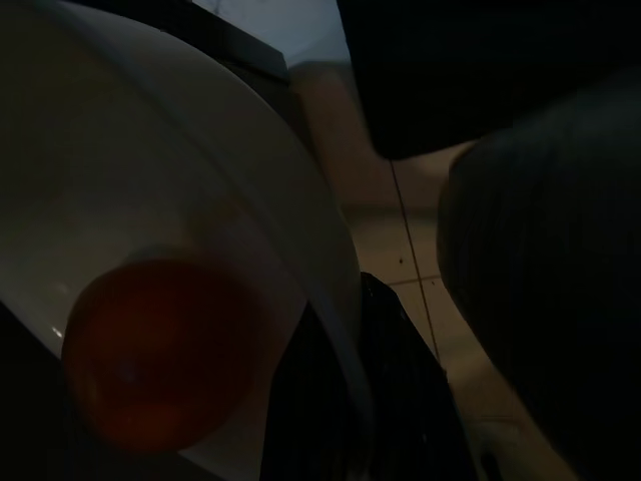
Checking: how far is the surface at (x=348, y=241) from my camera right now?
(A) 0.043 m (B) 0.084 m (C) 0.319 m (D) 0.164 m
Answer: (B)
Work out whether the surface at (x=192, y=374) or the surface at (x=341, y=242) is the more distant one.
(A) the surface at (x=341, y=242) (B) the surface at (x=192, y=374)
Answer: (B)
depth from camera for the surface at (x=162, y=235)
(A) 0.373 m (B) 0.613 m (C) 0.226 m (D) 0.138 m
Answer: (D)
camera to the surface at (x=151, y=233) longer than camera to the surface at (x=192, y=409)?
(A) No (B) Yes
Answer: (B)
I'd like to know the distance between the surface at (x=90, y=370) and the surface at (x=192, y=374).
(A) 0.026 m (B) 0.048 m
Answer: (A)
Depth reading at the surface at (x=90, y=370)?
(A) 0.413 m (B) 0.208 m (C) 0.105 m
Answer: (C)
